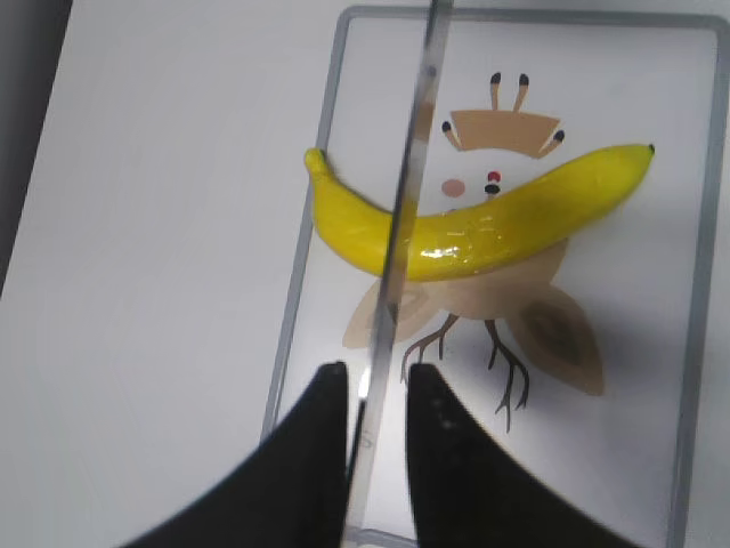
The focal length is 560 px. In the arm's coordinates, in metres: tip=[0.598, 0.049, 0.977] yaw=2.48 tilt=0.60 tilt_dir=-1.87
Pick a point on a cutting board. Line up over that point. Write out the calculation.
Cutting board: pixel (696, 344)
Where the gripper would land: (455, 384)
Offset right in the picture ~ 0.120 m
Offset up in the picture ~ 0.022 m
Picture right, in the arm's axes = (cos(yaw), sin(yaw)) = (cos(2.48), sin(2.48)) = (-0.789, 0.614)
Picture up, in the arm's axes = (-sin(yaw), cos(yaw)) = (-0.614, -0.789)
Move = offset right * picture right + offset up * picture up = 0.120 * (-0.789, 0.614) + 0.022 * (-0.614, -0.789) = (-0.108, 0.056) m
Goal = tip + move = (0.598, 0.049) + (-0.108, 0.056) = (0.490, 0.105) m
Length of the move = sqrt((-0.108)**2 + 0.056**2) = 0.122 m
Lined up before moving (within 0.02 m)? 0.122 >= 0.02, so no
